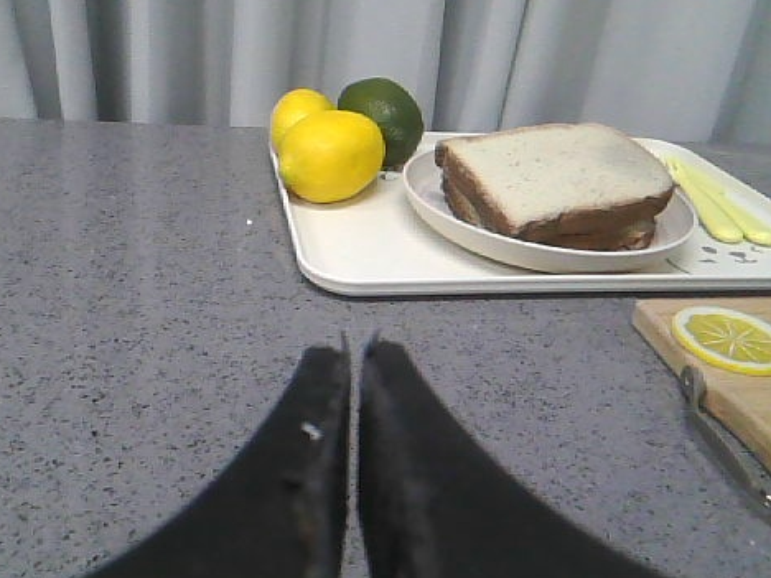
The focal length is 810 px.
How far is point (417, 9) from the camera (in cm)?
68.6
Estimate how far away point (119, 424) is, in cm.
34.7
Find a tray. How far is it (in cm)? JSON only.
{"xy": [363, 246], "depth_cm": 52.2}
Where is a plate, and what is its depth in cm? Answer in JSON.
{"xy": [587, 261], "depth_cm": 47.7}
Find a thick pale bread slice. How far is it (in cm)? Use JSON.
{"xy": [572, 186], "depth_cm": 52.1}
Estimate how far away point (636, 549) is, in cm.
30.2
